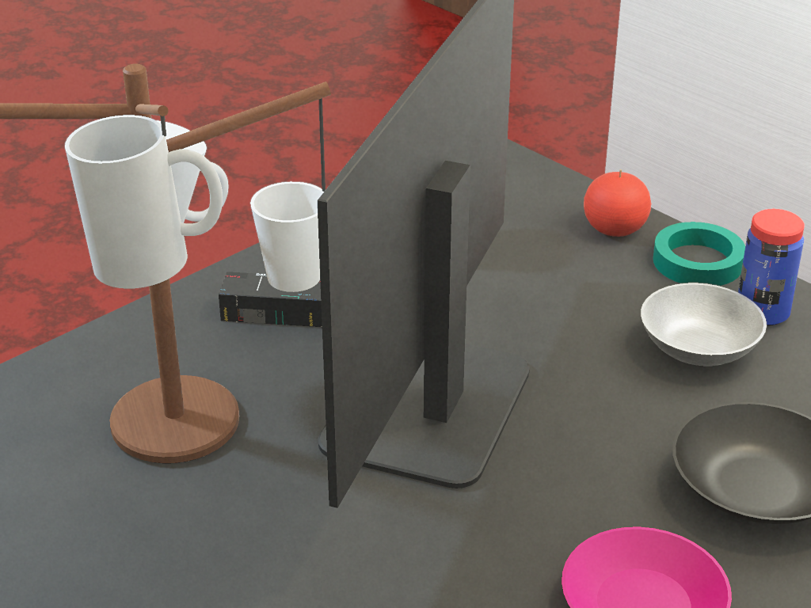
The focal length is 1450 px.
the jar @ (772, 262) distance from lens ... 1.57 m
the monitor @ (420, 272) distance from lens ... 1.36 m
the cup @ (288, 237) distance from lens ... 1.34 m
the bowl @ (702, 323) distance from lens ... 1.61 m
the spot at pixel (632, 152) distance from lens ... 2.20 m
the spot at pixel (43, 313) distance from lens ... 2.93 m
